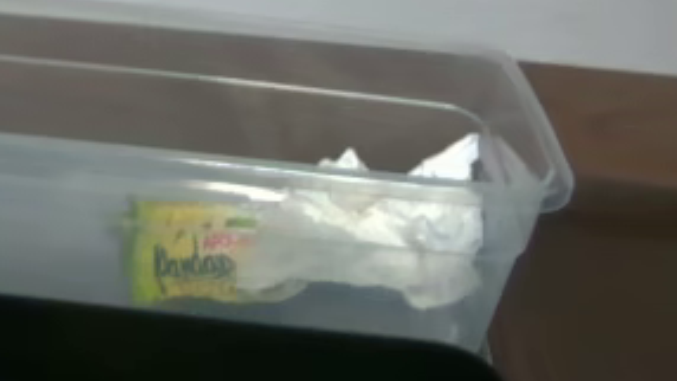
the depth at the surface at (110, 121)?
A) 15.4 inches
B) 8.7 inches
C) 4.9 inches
A
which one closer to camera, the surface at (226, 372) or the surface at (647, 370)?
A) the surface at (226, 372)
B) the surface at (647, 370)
A
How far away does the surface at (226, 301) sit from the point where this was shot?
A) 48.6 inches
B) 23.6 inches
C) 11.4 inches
C
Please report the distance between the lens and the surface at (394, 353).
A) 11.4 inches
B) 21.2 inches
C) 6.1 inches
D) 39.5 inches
A
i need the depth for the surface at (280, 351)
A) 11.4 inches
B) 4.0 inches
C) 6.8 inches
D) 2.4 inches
A
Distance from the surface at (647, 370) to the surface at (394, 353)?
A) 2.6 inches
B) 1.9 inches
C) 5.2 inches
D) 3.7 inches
C
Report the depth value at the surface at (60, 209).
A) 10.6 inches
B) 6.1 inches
A
